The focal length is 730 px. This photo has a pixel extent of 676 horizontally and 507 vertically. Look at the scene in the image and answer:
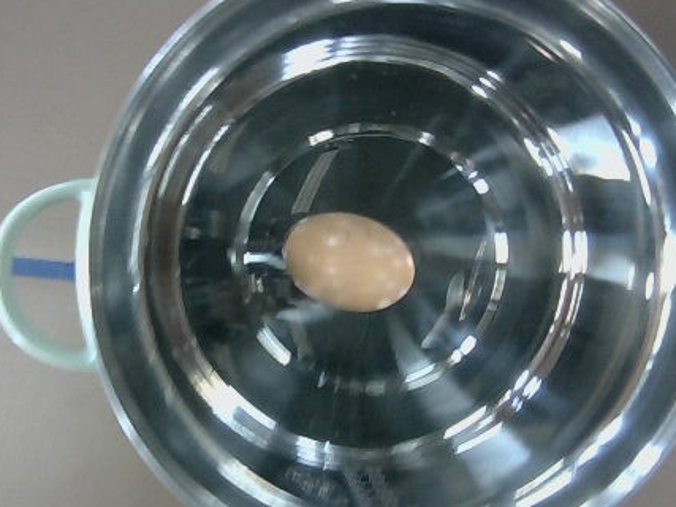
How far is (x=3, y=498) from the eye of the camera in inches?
15.07

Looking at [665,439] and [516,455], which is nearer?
[665,439]

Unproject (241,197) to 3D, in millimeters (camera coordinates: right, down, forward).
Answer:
(-45, -26, 341)

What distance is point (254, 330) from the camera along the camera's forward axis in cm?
35.0

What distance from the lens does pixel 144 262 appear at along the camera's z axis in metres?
0.273

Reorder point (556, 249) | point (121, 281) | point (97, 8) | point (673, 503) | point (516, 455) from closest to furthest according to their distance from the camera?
1. point (121, 281)
2. point (516, 455)
3. point (556, 249)
4. point (97, 8)
5. point (673, 503)

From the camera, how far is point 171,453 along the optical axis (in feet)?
0.879

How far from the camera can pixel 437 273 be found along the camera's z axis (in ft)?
1.196

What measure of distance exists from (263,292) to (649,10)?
259mm

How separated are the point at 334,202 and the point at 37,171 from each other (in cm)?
15.7

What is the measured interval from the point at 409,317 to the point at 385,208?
0.055 meters

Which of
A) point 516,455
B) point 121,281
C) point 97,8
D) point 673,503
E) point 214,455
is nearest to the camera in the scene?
point 121,281

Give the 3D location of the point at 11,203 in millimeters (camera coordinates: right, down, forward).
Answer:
(-170, -26, 373)

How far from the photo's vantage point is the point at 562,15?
272 mm

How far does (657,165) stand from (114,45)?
26.3cm

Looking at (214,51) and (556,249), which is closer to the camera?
(214,51)

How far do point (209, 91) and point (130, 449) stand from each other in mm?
213

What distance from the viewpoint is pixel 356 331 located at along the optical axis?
1.182 feet

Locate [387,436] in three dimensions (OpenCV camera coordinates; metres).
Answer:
(0.024, 0.089, 0.354)

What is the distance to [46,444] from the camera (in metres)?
0.384

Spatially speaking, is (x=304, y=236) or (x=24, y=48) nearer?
(x=304, y=236)

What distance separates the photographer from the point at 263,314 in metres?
0.352

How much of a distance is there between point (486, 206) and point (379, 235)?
2.60 inches
